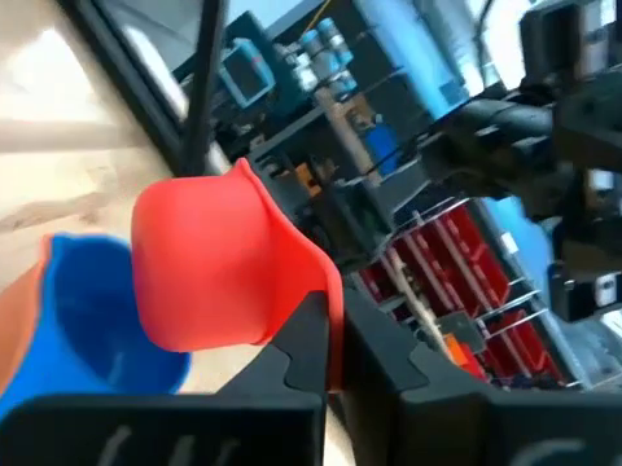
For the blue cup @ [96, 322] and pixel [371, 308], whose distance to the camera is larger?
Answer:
the blue cup @ [96, 322]
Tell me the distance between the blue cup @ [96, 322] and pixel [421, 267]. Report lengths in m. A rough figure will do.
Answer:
4.0 m
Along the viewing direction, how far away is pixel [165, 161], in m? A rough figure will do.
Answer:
0.4 m
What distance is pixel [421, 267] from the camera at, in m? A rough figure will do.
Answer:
4.1 m
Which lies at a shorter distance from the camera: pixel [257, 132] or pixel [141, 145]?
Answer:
pixel [141, 145]
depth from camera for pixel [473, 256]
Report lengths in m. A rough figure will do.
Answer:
4.0 m
